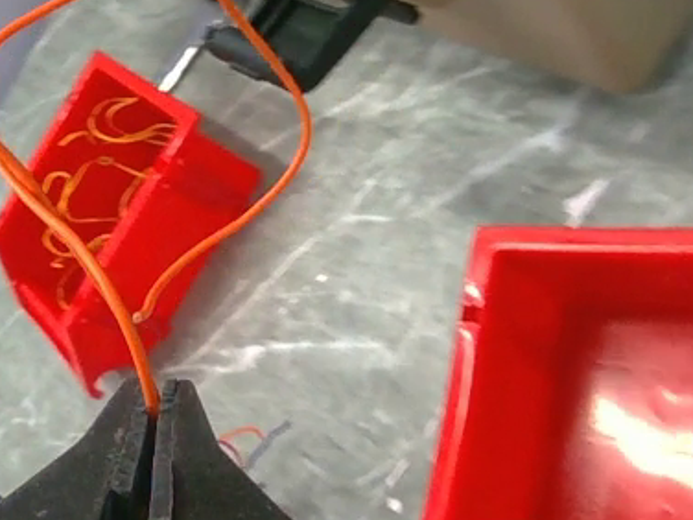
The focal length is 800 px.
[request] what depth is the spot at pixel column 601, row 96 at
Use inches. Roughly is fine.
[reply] 16 in
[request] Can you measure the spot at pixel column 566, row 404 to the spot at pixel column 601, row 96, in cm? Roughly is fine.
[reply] 14 cm
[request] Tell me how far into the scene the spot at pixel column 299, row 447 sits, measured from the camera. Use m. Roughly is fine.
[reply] 0.42 m
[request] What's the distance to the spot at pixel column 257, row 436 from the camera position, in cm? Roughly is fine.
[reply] 44 cm
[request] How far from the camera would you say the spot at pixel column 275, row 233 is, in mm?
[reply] 474 mm
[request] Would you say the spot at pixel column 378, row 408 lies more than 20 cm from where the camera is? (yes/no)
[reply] Yes
